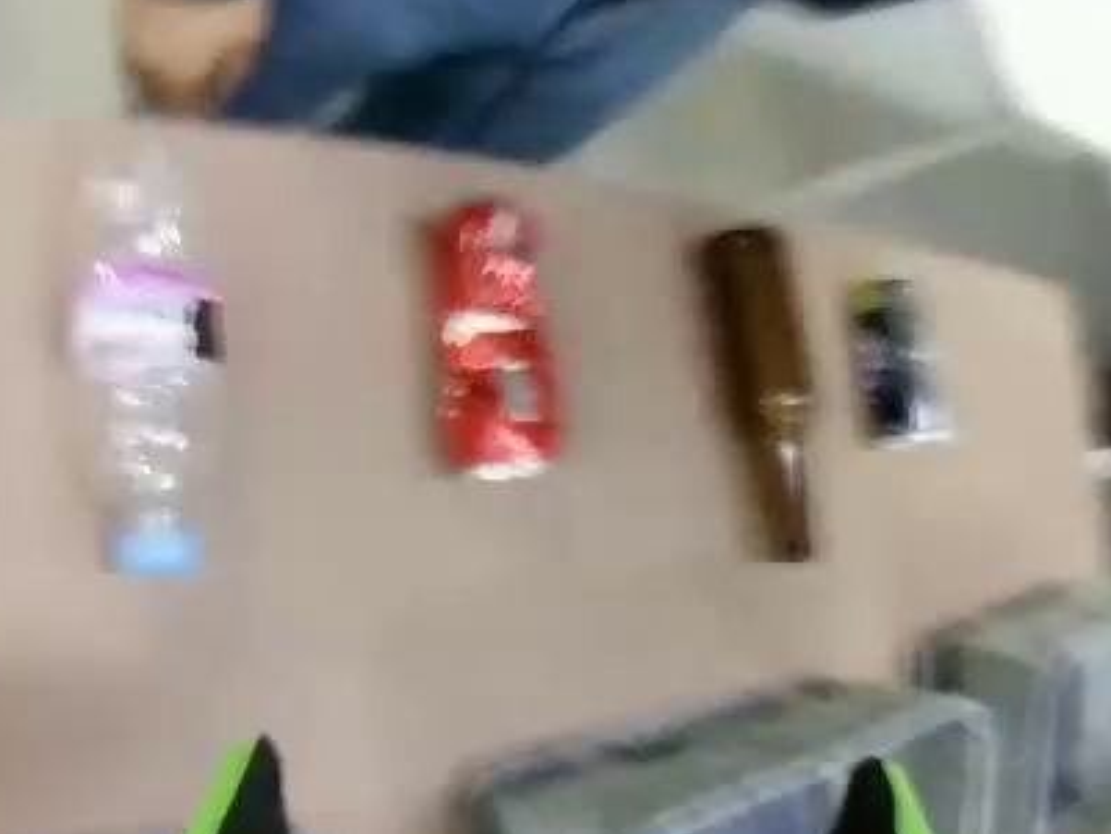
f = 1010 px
<question>If this image had been mistakenly mirrored left-to-right, on which side of the silvery-grey can at (x=887, y=358) would the red can at (x=494, y=378) appear, left or right?</question>
<answer>right</answer>
<question>After a horizontal flip of the image, would the red can at (x=494, y=378) sit on the right side of the silvery-grey can at (x=887, y=358)?</question>
<answer>yes</answer>
<question>If the grey basket at (x=1062, y=669) were pushed sideways toward the image's middle, would it go right or left?</question>
<answer>left</answer>
